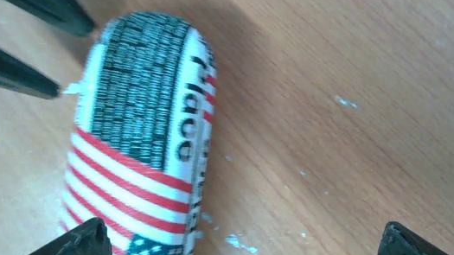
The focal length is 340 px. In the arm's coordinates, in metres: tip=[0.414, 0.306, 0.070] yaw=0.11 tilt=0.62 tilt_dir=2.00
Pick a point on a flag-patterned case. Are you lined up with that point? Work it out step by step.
Flag-patterned case: at (140, 138)
Going straight down, the gripper lands at: (273, 203)
Gap right in the image ~ -0.044 m
Gap up in the image ~ 0.028 m
Image right, in the arm's axes = (cos(yaw), sin(yaw)) = (cos(0.11), sin(0.11)) = (0.994, 0.110)
Image up, in the arm's axes = (-sin(yaw), cos(yaw)) = (-0.110, 0.994)
Move = gap right * image right + gap up * image up = -0.044 * (0.994, 0.110) + 0.028 * (-0.110, 0.994) = (-0.047, 0.023) m
Goal = tip + move = (0.414, 0.306) + (-0.047, 0.023) = (0.367, 0.329) m
Length of the move = sqrt((-0.047)**2 + 0.023**2) = 0.052 m
Lined up (within 0.02 m)? 0.052 >= 0.02, so no
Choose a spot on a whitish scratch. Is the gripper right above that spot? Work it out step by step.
Whitish scratch: at (338, 98)
Going straight down, the gripper lands at: (273, 203)
Gap right in the image ~ 0.029 m
Gap up in the image ~ 0.046 m
Image right, in the arm's axes = (cos(yaw), sin(yaw)) = (cos(0.11), sin(0.11)) = (0.994, 0.110)
Image up, in the arm's axes = (-sin(yaw), cos(yaw)) = (-0.110, 0.994)
Move = gap right * image right + gap up * image up = 0.029 * (0.994, 0.110) + 0.046 * (-0.110, 0.994) = (0.024, 0.049) m
Goal = tip + move = (0.414, 0.306) + (0.024, 0.049) = (0.438, 0.355) m
Length of the move = sqrt(0.024**2 + 0.049**2) = 0.055 m
Lined up (within 0.02 m)? 0.055 >= 0.02, so no
